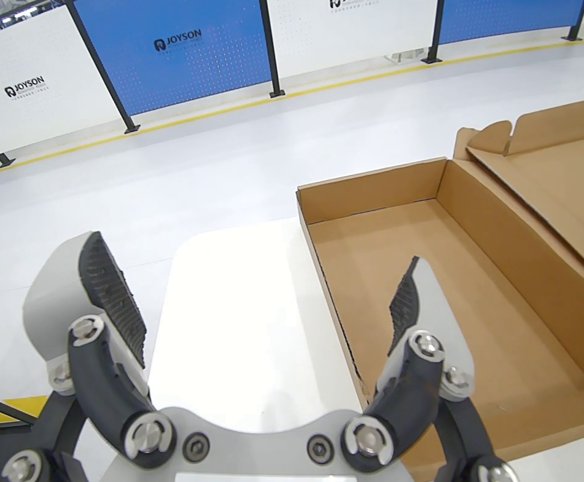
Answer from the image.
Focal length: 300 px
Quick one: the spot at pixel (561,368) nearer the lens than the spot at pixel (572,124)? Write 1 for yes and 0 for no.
1
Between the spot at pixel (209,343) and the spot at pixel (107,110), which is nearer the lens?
spot at pixel (209,343)
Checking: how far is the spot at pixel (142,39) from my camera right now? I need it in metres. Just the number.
2.07
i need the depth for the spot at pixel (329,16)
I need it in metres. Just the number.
2.26
